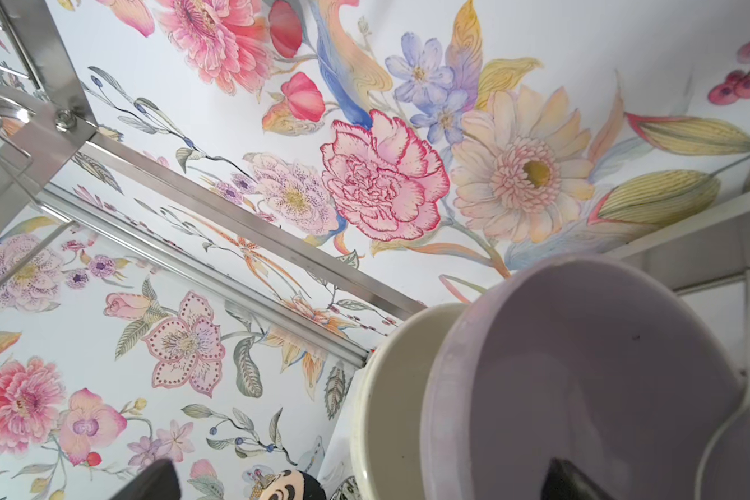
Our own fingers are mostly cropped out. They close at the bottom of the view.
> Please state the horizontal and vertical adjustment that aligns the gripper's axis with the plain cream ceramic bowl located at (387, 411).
Right by 0.6 inches and down by 1.5 inches.
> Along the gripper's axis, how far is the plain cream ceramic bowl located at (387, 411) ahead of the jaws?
2.2 inches.
